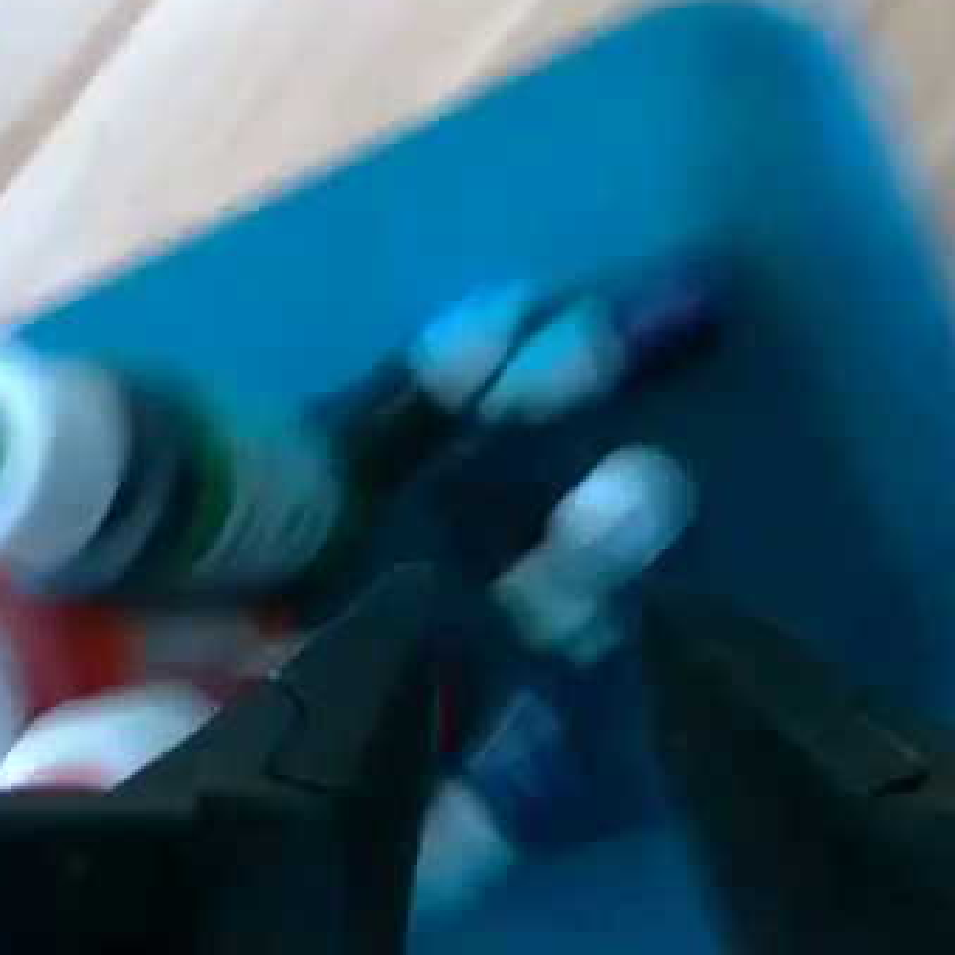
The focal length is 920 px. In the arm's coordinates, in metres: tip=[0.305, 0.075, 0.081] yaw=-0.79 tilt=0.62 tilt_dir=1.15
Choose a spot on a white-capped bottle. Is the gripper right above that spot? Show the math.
White-capped bottle: pixel (519, 745)
Where the gripper would land: (615, 632)
Error right in the picture ≈ -0.021 m
Error up in the picture ≈ -0.021 m
Picture right, in the arm's axes = (cos(yaw), sin(yaw)) = (cos(-0.79), sin(-0.79)) = (0.704, -0.710)
Picture up, in the arm's axes = (-sin(yaw), cos(yaw)) = (0.710, 0.704)
Move = error right * picture right + error up * picture up = -0.021 * (0.704, -0.710) + (-0.021) * (0.710, 0.704) = (-0.030, 0.000) m
Target = tip + move = (0.305, 0.075) + (-0.030, 0.000) = (0.275, 0.075) m
Length of the move = sqrt((-0.030)^2 + 0.000^2) = 0.030 m
Lined up (within 0.02 m)? 0.030 >= 0.02, so no
